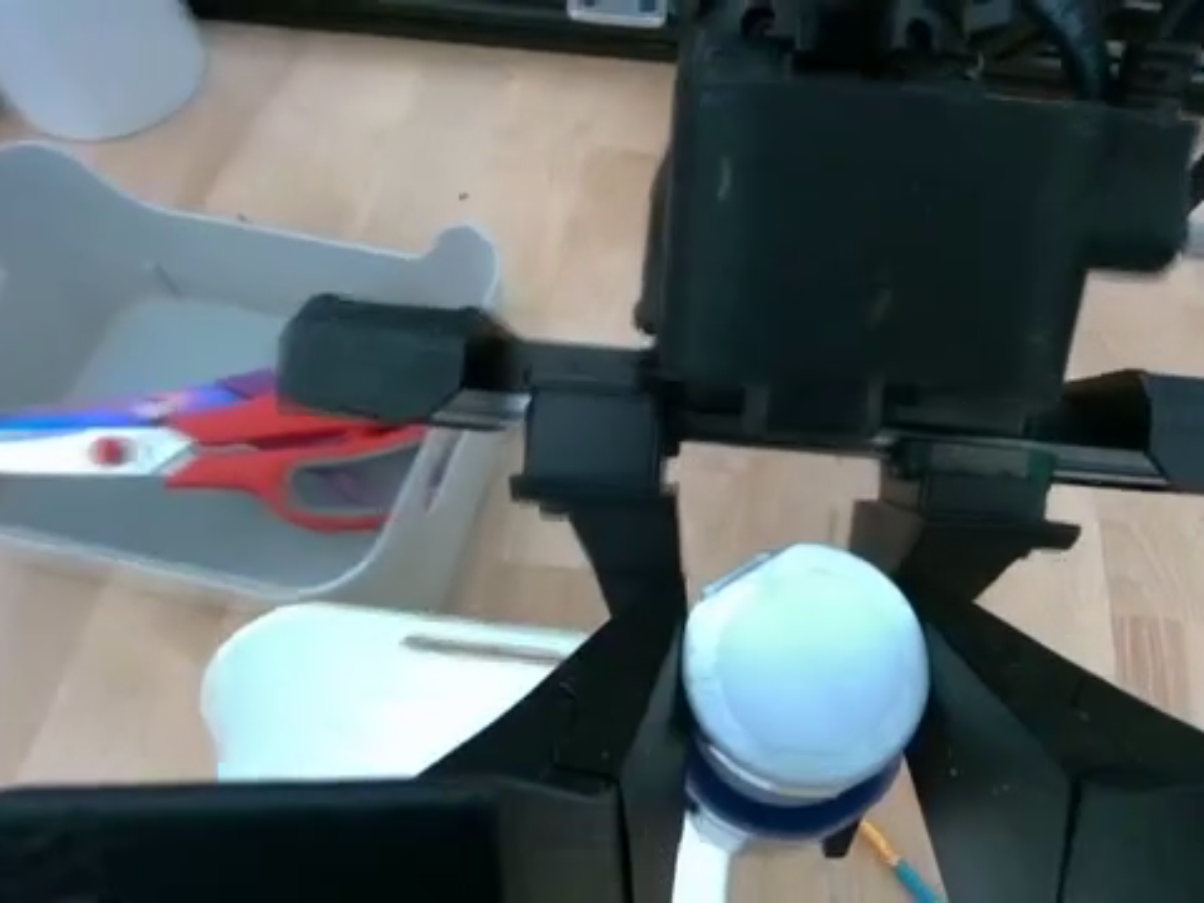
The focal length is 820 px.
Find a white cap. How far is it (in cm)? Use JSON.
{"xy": [803, 640], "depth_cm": 8.4}
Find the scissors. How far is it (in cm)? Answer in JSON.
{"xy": [211, 437], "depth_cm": 26.3}
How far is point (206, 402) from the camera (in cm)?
26.5
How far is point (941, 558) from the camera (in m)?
0.14
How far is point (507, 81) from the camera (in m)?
0.41
